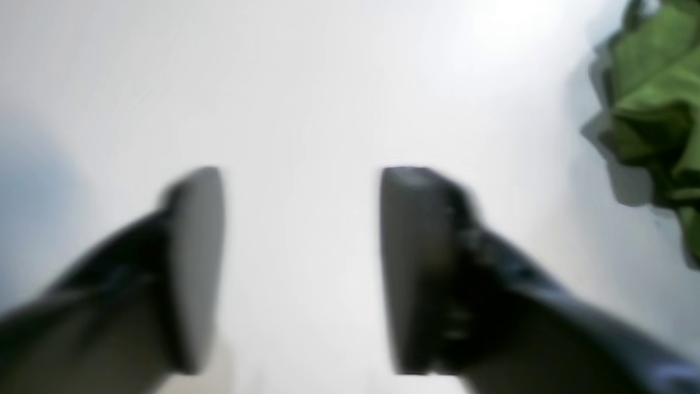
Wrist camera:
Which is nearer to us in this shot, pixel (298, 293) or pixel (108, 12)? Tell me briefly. Checking pixel (298, 293) against pixel (108, 12), the one with less depth is pixel (298, 293).
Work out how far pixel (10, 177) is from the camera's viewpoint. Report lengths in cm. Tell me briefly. The depth of pixel (10, 177) is 19.4 centimetres.
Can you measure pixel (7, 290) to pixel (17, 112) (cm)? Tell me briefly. Measured in 3D, the distance from pixel (7, 290) to pixel (17, 112) is 8.1 centimetres.
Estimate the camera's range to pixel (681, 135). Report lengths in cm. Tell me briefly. The estimated depth of pixel (681, 135) from the camera is 25.9 centimetres.
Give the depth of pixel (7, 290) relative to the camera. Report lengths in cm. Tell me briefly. The camera is separated from pixel (7, 290) by 17.6 centimetres.
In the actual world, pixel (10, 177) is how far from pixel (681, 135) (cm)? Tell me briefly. distance from pixel (10, 177) to pixel (681, 135) is roughly 31.6 centimetres
